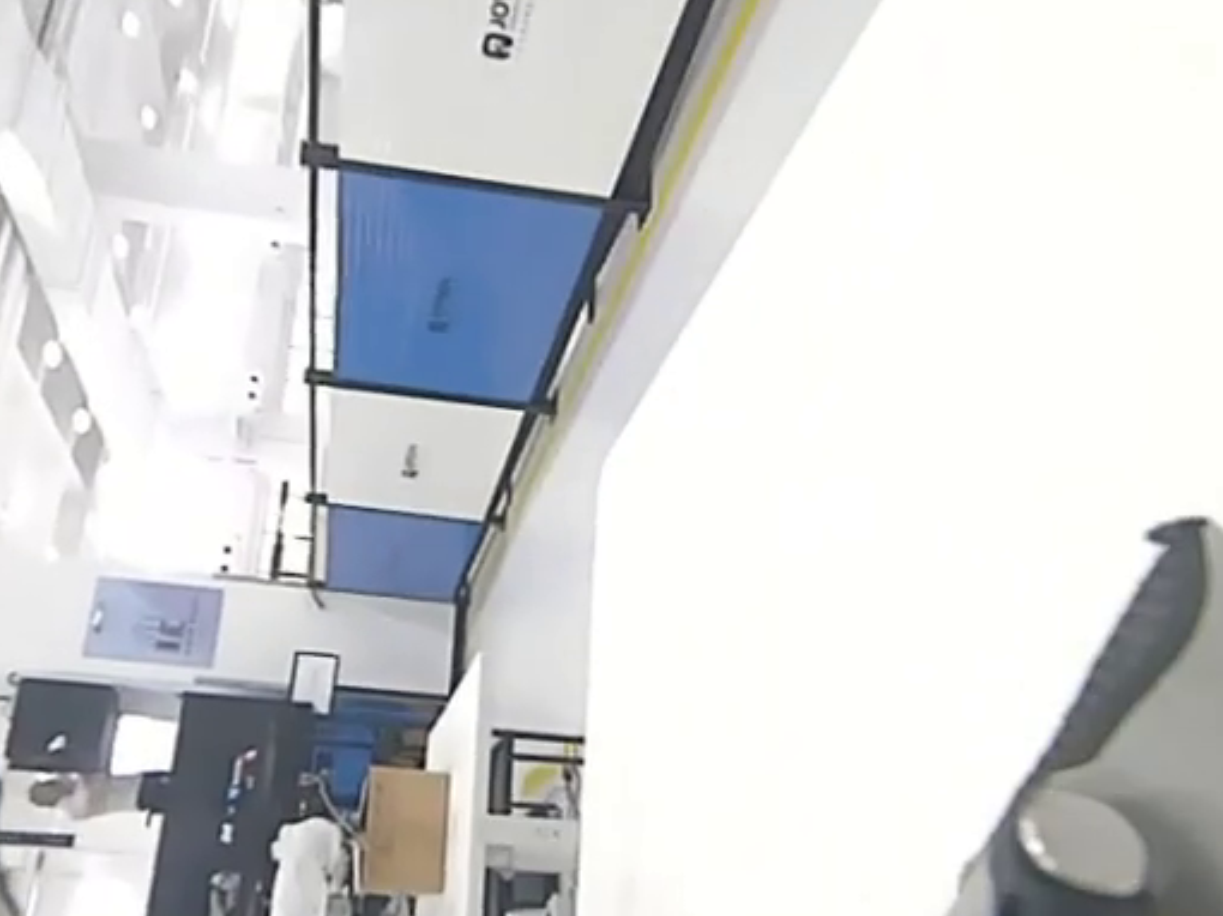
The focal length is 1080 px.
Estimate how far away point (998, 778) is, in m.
0.34
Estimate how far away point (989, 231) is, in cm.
38.0
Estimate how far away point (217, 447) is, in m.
5.42
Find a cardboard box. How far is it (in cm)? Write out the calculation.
Pixel: (406, 799)
Edge pixels: (400, 893), (409, 771)
Size in pixels = sqrt((409 - 400)^2 + (893 - 771)^2) = 122 px
Physical size ≈ 22.6 cm
Distance = focal length * physical size / size in pixels = 1080 * 22.6 / 122 = 200.1 cm
